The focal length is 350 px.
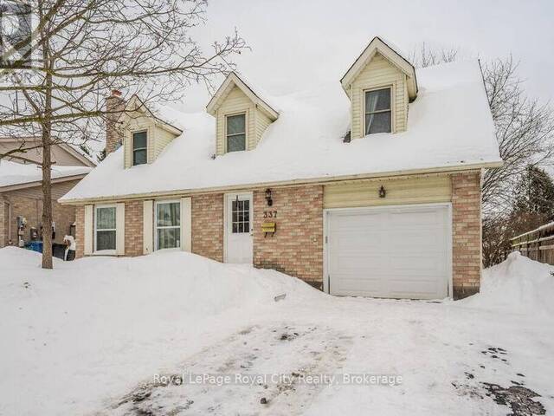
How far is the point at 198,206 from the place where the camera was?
10758 mm

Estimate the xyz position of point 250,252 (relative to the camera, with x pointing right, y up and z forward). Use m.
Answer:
(-0.75, -1.27, 9.98)

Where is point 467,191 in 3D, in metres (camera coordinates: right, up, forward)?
(4.17, 0.37, 7.71)

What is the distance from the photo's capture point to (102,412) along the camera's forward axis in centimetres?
303

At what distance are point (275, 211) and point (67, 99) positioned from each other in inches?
225

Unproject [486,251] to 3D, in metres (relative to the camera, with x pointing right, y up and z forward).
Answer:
(9.71, -2.03, 16.34)

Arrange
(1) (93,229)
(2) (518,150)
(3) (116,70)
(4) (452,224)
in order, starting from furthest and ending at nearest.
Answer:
(2) (518,150) → (1) (93,229) → (4) (452,224) → (3) (116,70)

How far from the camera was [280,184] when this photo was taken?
30.4ft

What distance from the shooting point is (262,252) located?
9.76 meters

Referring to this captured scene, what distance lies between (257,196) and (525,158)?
1227cm

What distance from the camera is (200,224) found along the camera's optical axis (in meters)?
10.7

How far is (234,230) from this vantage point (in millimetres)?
10344

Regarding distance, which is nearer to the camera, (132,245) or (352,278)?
(352,278)

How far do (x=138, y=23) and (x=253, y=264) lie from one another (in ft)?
21.9

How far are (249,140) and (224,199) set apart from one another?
204cm

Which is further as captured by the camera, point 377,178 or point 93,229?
point 93,229

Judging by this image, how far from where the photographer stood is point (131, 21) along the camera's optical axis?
172 inches

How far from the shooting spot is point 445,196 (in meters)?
7.92

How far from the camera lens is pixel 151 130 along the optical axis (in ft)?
41.2

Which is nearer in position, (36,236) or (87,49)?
(87,49)

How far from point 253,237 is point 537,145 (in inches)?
513

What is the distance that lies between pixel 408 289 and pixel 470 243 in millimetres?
1718

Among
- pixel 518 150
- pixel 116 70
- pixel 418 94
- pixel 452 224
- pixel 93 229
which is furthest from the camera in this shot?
pixel 518 150
